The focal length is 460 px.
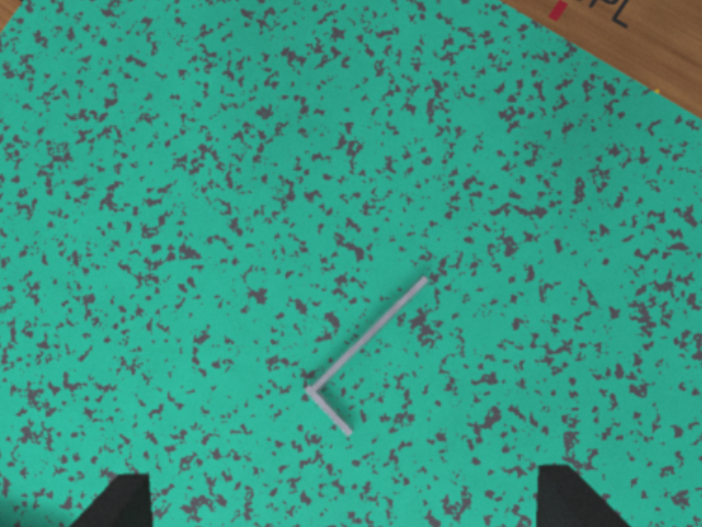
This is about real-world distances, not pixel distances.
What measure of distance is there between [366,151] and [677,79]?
0.365 feet

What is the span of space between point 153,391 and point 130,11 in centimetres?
14.3

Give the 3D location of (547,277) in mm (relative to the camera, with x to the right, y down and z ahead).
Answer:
(67, 5, 159)

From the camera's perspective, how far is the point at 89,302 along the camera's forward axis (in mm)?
167

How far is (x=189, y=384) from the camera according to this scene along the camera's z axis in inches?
6.41

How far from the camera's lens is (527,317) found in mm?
158

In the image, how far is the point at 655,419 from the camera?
15.3 cm

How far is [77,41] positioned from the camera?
0.176 meters

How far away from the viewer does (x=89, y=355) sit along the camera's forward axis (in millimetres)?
166

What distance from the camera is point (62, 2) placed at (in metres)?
0.178

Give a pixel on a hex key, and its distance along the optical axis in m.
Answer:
[354,349], 0.157 m

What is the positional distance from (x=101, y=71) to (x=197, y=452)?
0.145m

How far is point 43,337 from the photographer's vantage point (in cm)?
16.7

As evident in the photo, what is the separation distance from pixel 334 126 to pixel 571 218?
0.089m

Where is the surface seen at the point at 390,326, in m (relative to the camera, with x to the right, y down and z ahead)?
(0.014, 0.022, 0.161)
